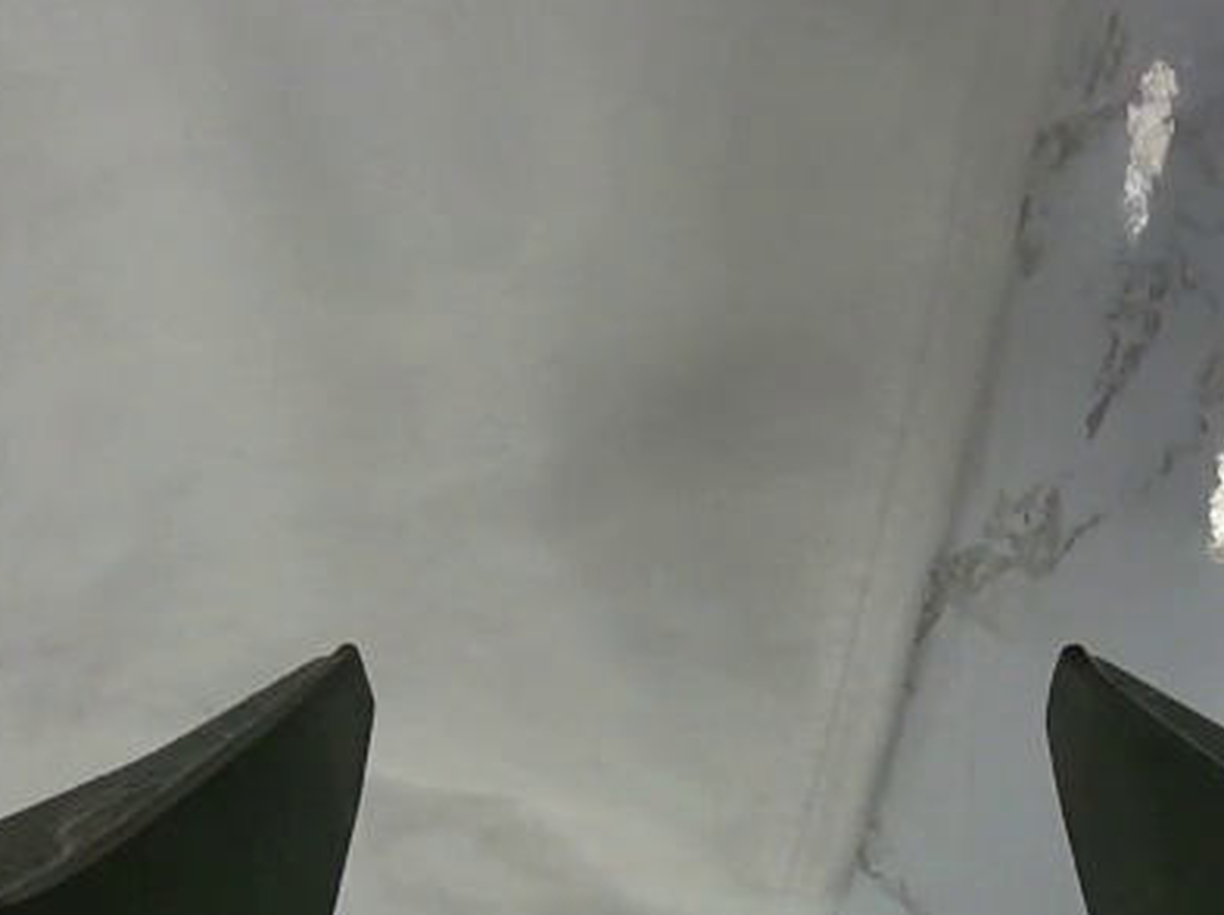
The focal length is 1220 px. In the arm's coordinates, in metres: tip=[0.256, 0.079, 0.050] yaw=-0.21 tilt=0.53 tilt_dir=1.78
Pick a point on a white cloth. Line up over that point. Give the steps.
White cloth: at (418, 216)
Where the gripper would land: (768, 554)
Gap right in the picture ≈ -0.052 m
Gap up in the picture ≈ 0.050 m
Picture right, in the arm's axes = (cos(yaw), sin(yaw)) = (cos(-0.21), sin(-0.21)) = (0.978, -0.208)
Picture up, in the arm's axes = (-sin(yaw), cos(yaw)) = (0.208, 0.978)
Move = gap right * picture right + gap up * picture up = -0.052 * (0.978, -0.208) + 0.050 * (0.208, 0.978) = (-0.040, 0.060) m
New position = tip + move = (0.256, 0.079) + (-0.040, 0.060) = (0.216, 0.139) m
Distance to move = sqrt((-0.040)^2 + 0.060^2) = 0.072 m
Lined up before moving (within 0.02 m)? 0.072 >= 0.02, so no
